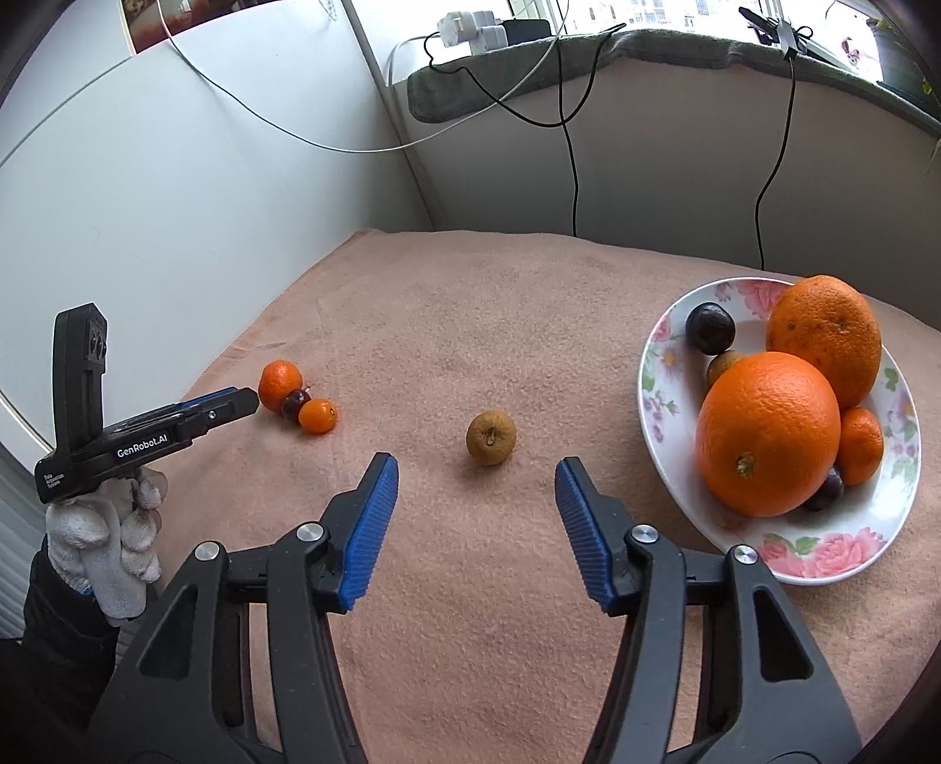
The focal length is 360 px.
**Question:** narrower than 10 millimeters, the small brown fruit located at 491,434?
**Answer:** No.

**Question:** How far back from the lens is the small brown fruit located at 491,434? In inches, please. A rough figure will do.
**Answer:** 7

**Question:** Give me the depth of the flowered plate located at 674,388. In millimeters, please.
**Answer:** 159

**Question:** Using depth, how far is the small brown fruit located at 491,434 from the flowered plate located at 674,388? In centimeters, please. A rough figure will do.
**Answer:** 9

